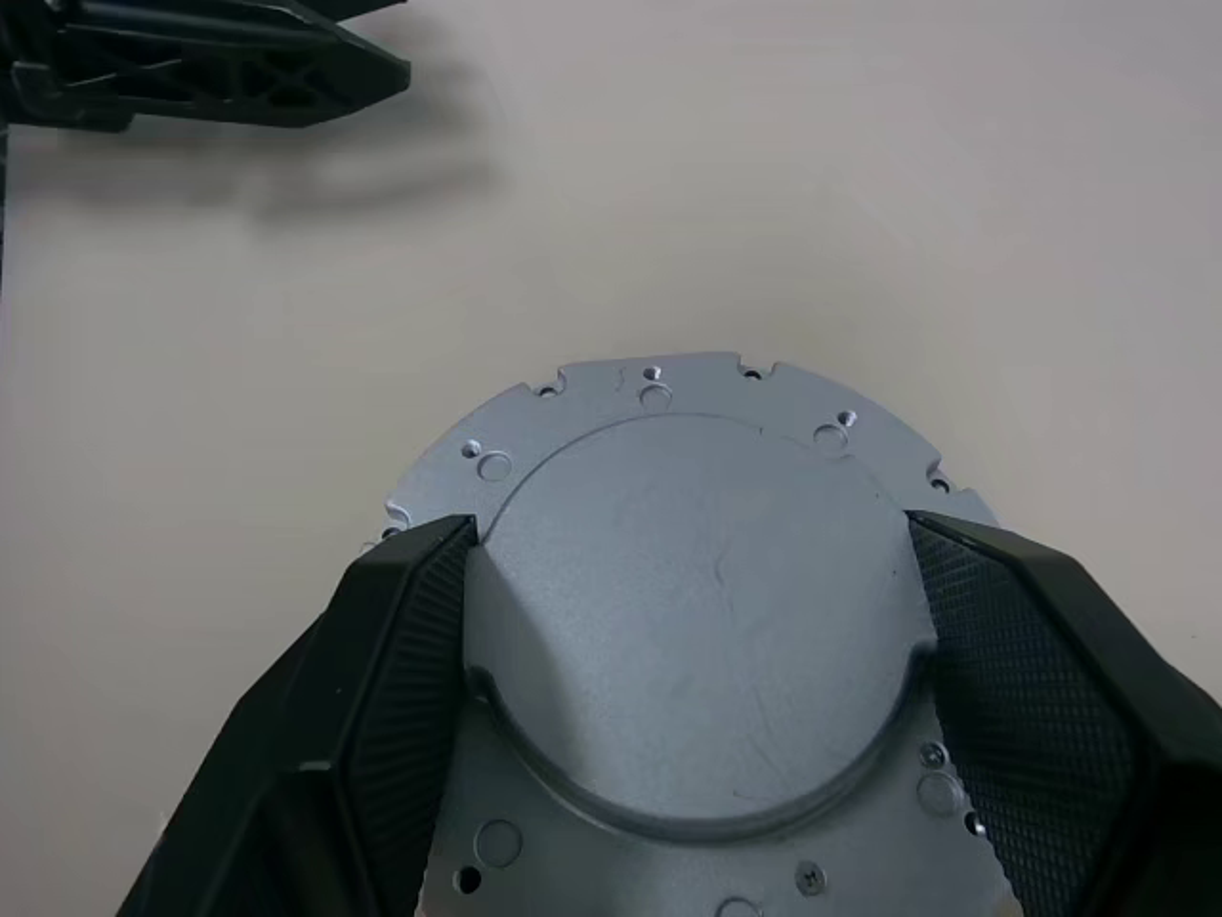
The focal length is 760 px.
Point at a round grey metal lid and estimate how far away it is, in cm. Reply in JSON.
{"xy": [697, 616], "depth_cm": 9.0}
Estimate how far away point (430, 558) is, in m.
0.080
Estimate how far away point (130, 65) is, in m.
0.177
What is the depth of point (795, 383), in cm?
11.2
